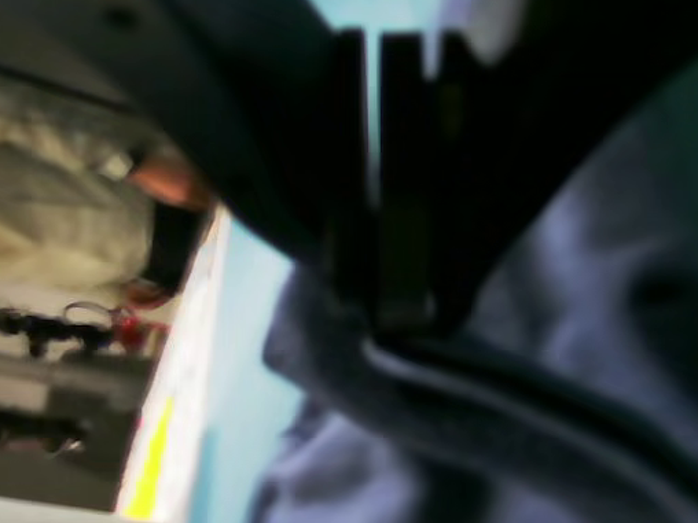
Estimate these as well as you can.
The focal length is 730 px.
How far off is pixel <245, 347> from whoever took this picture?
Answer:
about 22.8 inches
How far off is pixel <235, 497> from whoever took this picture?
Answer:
about 18.4 inches
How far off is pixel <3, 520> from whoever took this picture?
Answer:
about 27.6 inches
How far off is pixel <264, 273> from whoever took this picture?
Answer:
about 23.0 inches
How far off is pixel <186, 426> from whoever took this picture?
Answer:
about 32.4 inches
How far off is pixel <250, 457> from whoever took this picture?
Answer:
about 17.8 inches
